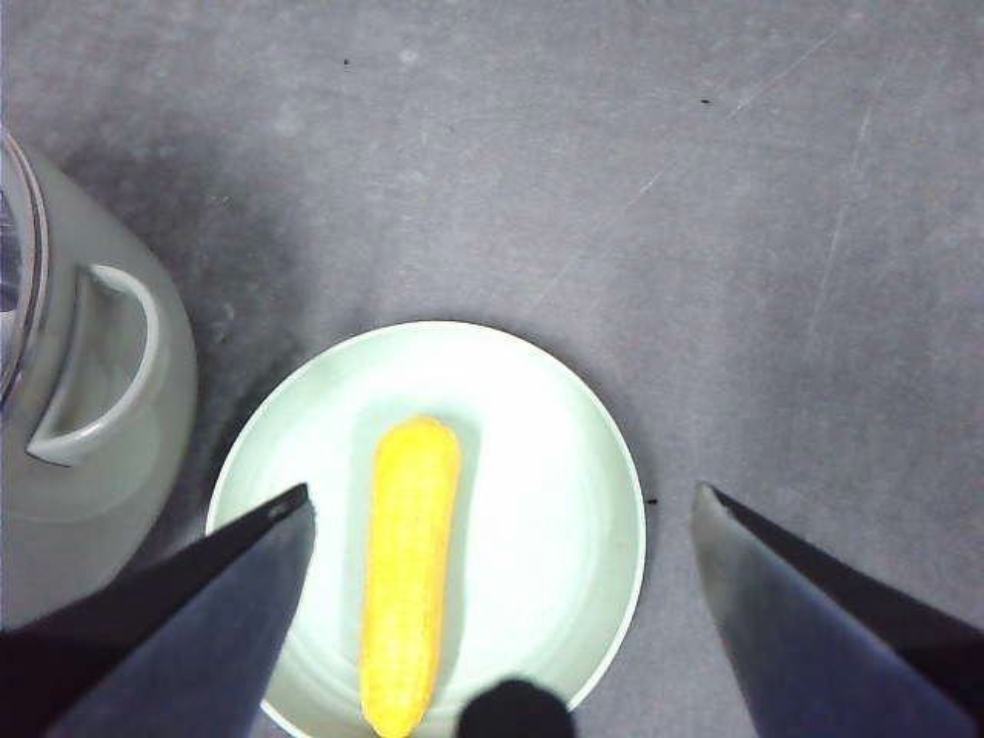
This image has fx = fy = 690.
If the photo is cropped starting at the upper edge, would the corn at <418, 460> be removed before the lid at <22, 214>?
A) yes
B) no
B
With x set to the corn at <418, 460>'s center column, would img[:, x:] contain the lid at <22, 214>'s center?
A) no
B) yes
A
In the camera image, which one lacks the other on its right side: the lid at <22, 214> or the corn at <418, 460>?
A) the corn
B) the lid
A
